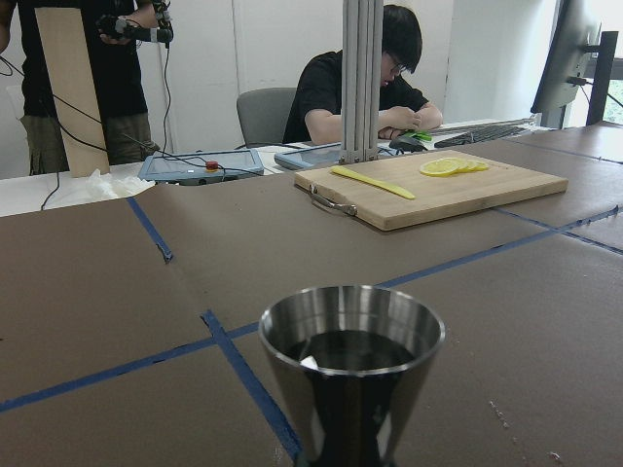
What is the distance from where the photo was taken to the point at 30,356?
32.0 centimetres

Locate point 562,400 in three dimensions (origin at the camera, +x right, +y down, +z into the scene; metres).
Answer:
(0.152, 0.100, 0.274)

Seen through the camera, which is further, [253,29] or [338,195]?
[253,29]

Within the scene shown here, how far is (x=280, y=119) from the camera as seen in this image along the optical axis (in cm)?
197.4

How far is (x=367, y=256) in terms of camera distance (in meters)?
0.464

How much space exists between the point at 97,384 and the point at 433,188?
47.3cm

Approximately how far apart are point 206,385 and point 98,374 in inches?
3.00

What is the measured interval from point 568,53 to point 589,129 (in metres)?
0.220

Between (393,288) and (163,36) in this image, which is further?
(163,36)

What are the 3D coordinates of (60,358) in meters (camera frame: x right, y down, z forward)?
(-0.176, 0.086, 0.317)

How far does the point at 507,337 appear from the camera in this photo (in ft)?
1.096

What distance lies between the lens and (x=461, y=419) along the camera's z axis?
10.28 inches

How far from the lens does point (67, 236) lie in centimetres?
52.5

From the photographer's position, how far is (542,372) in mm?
297

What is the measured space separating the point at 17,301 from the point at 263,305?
0.706ft

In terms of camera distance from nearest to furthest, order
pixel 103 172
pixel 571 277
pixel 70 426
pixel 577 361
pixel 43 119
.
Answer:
1. pixel 70 426
2. pixel 577 361
3. pixel 571 277
4. pixel 103 172
5. pixel 43 119

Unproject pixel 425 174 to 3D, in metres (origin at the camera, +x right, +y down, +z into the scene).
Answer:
(0.171, -0.092, 0.681)

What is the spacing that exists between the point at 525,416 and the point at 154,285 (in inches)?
12.34

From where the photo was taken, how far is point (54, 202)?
96.0 cm

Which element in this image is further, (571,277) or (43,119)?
(43,119)

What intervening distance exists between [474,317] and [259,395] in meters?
0.181

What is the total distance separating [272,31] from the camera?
102.75 inches

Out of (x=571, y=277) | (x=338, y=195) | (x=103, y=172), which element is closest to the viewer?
(x=571, y=277)
